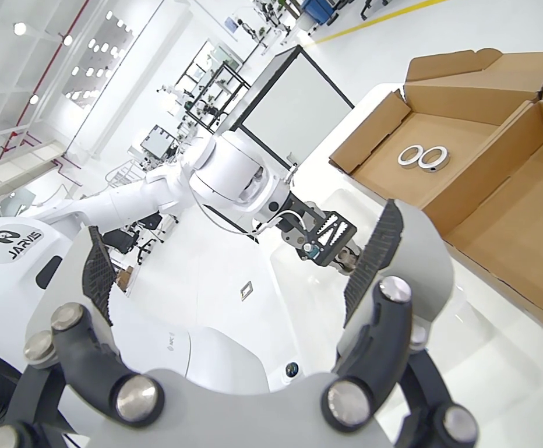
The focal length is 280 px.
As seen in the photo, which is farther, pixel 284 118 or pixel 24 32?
pixel 24 32

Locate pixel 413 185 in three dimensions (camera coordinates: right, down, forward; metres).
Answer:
(0.256, -0.069, 0.526)

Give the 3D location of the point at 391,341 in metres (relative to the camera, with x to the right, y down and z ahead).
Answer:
(0.028, 0.028, 0.069)

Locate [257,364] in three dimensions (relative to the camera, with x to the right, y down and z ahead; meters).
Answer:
(-0.035, 0.297, 0.598)

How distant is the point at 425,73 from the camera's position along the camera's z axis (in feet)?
2.031

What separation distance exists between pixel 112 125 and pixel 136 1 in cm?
242.1

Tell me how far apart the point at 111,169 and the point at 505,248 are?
6484 millimetres

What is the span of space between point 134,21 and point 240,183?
255.66 inches

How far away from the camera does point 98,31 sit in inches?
190.43

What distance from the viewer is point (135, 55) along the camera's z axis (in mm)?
5029

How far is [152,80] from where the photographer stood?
17.231 feet

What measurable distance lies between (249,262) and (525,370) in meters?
2.113

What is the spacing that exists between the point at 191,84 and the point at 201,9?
1.407 metres

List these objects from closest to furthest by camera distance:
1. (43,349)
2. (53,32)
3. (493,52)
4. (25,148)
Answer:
(43,349) → (493,52) → (53,32) → (25,148)

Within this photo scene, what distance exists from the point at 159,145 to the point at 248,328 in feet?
14.880

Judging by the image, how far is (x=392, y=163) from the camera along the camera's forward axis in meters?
0.602

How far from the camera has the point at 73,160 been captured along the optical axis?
17.738 ft

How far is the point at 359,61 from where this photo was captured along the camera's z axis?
9.660 ft

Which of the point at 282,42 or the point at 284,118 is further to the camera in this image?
the point at 282,42

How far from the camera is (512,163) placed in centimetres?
39.6

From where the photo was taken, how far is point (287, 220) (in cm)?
43.2

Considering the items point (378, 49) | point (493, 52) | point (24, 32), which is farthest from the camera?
point (24, 32)

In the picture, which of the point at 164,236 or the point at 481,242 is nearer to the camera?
the point at 481,242
